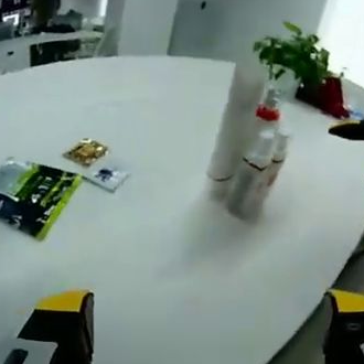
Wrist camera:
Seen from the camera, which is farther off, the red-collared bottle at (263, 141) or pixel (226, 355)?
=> The red-collared bottle at (263, 141) is more distant.
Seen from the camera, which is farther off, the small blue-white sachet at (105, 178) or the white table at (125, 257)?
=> The small blue-white sachet is more distant.
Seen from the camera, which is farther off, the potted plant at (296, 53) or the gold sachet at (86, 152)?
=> The potted plant is more distant.
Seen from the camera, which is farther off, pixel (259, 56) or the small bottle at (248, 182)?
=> Pixel (259, 56) is more distant.
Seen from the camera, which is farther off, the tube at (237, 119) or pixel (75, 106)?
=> Pixel (75, 106) is more distant.
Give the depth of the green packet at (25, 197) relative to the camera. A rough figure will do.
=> 27 cm from the camera.
